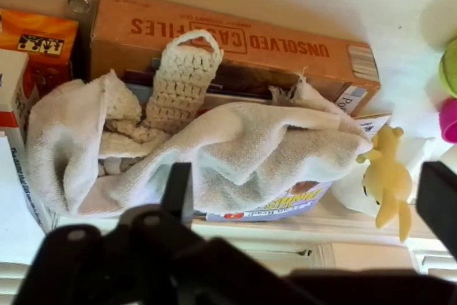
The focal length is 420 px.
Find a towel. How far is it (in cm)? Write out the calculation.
Position in the image: (257, 148)
Endpoints: (27, 146), (366, 136)
Span in the image = sqrt((366 - 27)^2 + (146 - 136)^2) = 339 px
Actual span: about 26.9 cm
Distance from the camera = focal length * actual span / span in the image = 420 * 26.9 / 339 = 33.3 cm
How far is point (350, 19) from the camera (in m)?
0.367
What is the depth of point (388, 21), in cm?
36.9
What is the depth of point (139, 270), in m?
0.114
